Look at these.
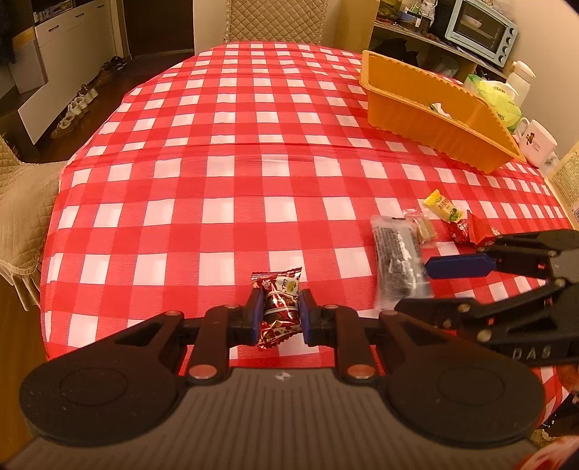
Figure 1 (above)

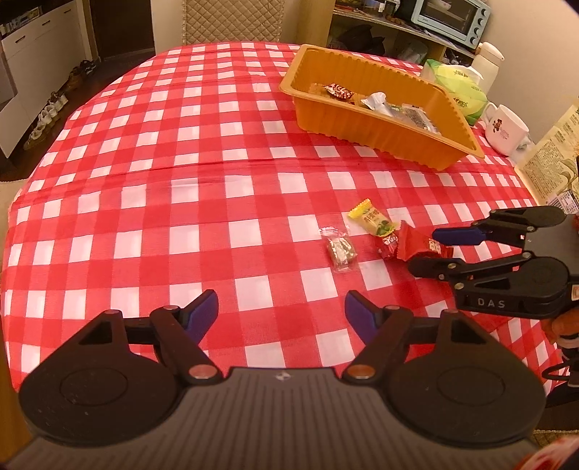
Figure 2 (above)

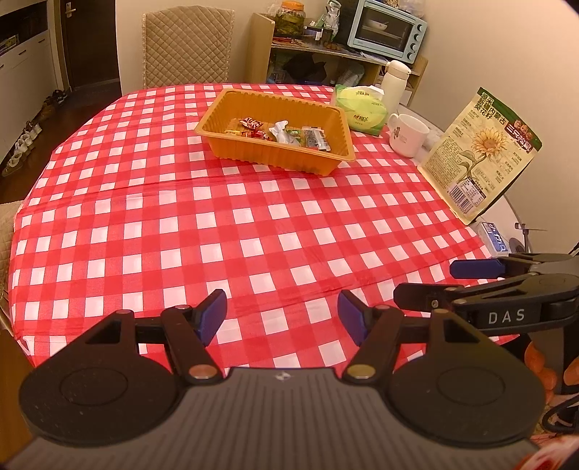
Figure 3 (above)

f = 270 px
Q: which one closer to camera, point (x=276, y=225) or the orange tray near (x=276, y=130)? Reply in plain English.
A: Point (x=276, y=225) sits closer.
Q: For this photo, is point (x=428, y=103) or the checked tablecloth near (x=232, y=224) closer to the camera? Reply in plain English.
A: The checked tablecloth near (x=232, y=224).
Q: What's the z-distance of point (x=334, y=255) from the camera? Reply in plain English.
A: Around 378 mm.
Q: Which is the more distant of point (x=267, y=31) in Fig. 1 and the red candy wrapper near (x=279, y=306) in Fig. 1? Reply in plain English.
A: Point (x=267, y=31) in Fig. 1 is further away.
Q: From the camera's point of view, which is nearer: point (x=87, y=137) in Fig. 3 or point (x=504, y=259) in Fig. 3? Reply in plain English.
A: Point (x=504, y=259) in Fig. 3, it seems.
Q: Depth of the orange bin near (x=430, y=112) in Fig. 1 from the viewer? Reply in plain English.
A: Somewhere near 271 mm.
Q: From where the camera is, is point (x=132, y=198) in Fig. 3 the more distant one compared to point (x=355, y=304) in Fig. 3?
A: Yes.
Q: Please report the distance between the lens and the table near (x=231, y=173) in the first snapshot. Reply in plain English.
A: It's about 258 mm away.
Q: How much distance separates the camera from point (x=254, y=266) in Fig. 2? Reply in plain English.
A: It's about 224 mm away.
